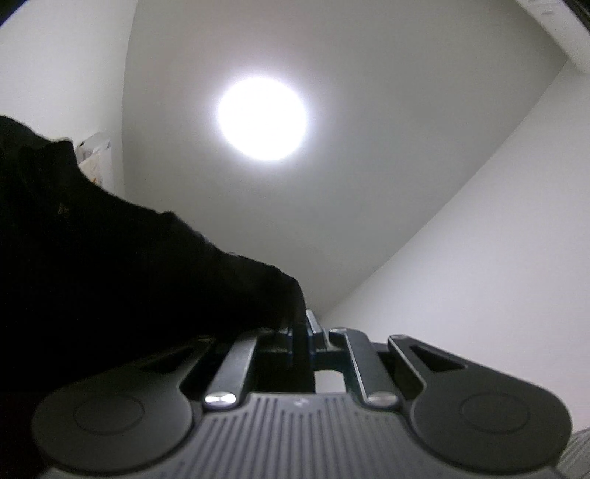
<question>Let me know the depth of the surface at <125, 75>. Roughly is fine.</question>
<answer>Around 1.7 meters.</answer>
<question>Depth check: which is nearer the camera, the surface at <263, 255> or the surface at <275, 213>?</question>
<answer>The surface at <275, 213> is nearer.</answer>
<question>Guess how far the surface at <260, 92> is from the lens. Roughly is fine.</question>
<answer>Approximately 1.6 meters.</answer>
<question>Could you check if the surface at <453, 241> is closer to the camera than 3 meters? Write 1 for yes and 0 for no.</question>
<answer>1</answer>
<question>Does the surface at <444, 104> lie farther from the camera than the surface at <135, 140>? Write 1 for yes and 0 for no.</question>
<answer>0</answer>
